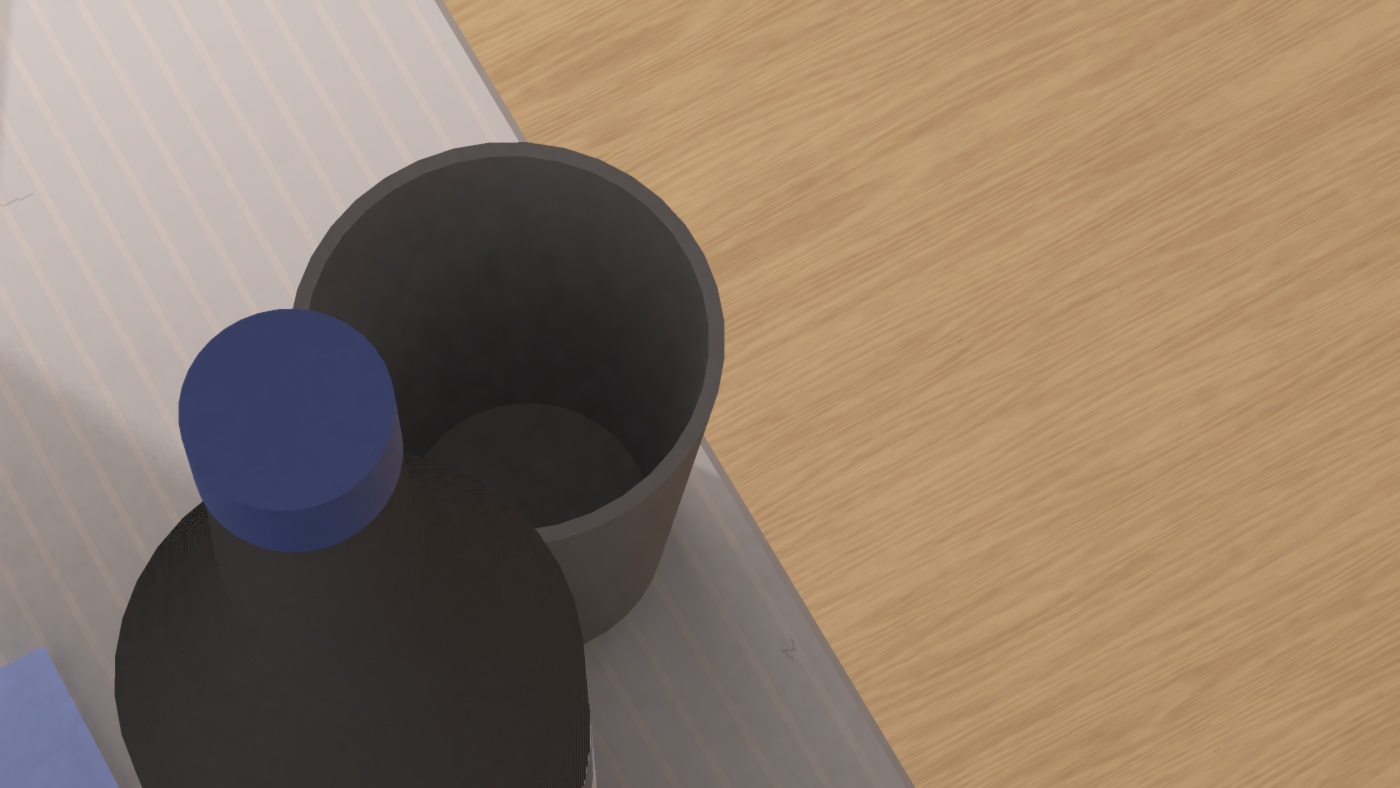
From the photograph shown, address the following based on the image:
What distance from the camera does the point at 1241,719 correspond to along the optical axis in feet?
6.225

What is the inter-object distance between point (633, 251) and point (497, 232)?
0.095 ft

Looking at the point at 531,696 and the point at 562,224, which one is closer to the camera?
the point at 531,696

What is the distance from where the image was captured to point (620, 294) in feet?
2.939

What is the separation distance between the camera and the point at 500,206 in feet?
2.887

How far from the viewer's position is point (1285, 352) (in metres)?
1.957

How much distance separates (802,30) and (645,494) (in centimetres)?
119.0

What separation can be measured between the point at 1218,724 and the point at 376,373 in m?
1.298

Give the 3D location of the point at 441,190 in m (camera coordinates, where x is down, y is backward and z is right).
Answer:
(-0.039, -0.870, -0.049)

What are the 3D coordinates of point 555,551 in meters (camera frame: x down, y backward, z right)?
(0.029, -0.844, -0.027)

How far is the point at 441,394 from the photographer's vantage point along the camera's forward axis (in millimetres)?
934

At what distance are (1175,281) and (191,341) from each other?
105.8 cm

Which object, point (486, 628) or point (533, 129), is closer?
point (486, 628)

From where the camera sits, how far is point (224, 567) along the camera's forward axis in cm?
66.7

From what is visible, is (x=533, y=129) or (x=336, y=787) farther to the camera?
(x=533, y=129)

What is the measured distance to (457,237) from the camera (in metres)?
0.887

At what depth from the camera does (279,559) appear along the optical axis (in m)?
0.646
